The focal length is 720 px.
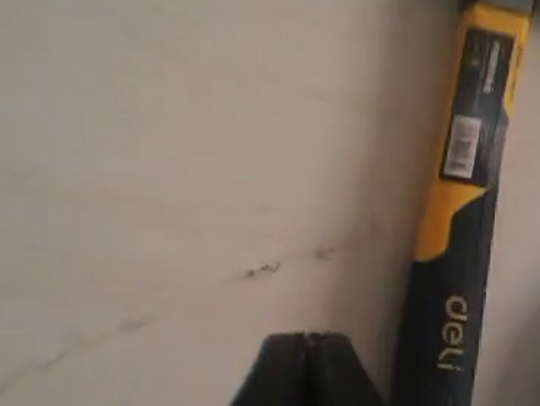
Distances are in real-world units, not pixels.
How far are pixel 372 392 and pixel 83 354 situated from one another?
0.180 m

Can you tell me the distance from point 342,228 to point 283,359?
0.563 feet

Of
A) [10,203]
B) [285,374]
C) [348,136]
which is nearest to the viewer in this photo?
[285,374]

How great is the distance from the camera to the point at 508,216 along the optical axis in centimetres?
28.5

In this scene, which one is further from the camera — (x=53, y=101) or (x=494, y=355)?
(x=494, y=355)

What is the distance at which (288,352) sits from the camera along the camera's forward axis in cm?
10.7

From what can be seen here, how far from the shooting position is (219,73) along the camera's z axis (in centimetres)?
26.8

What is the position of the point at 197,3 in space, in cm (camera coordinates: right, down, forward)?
(-2.7, -7.4, 26.8)

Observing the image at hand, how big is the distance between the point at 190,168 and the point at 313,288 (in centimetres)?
6.4

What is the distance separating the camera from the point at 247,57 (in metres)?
0.270

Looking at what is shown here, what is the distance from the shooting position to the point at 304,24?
27.5cm

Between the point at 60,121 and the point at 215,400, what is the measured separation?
0.373 ft

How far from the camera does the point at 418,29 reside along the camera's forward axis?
28.3 centimetres

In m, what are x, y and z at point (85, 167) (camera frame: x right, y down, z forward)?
(-0.065, -0.013, 0.258)

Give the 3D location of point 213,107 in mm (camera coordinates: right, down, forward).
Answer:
(-21, -35, 267)

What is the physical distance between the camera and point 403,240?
0.277m

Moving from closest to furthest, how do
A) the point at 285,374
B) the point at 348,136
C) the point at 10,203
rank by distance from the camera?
1. the point at 285,374
2. the point at 10,203
3. the point at 348,136

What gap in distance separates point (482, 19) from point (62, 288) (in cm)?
18.0

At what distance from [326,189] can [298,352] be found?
0.169 meters

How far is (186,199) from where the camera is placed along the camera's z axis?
26.3cm

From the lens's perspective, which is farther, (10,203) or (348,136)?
(348,136)

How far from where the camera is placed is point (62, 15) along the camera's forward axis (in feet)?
0.851

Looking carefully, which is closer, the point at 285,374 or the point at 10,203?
the point at 285,374
